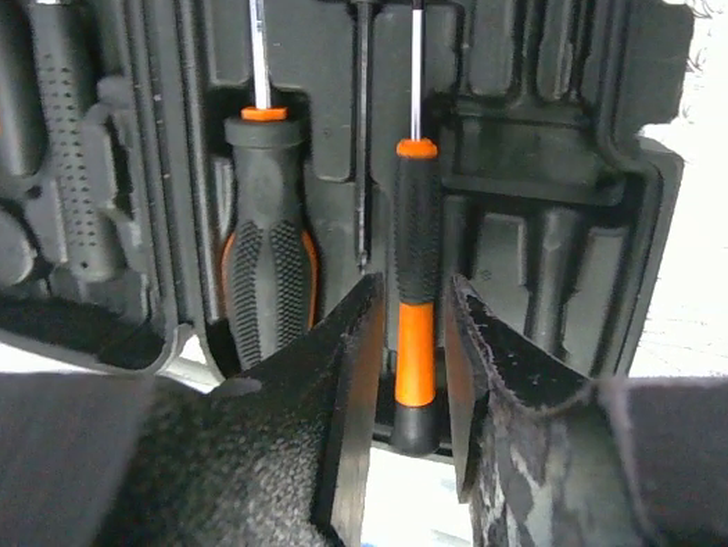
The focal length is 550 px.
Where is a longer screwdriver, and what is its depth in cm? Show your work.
Pixel: (64, 64)
Edges: (41, 84), (93, 76)
Apparent size = sqrt((93 - 41)^2 + (84 - 76)^2) = 53 px
Actual size: about 1.8 cm
Distance from the camera = focal length * actual size / apparent size = 550 * 1.8 / 53 = 18.7 cm
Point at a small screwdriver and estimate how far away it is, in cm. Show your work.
Pixel: (415, 207)
Edges: (393, 203), (440, 203)
Apparent size = 440 - 393 = 47 px
Actual size: about 1.3 cm
Distance from the camera = focal length * actual size / apparent size = 550 * 1.3 / 47 = 15.2 cm
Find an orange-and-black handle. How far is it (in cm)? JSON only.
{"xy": [4, 117], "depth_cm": 20.0}
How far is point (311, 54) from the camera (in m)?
0.158
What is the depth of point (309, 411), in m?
0.061
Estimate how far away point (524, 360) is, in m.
0.086
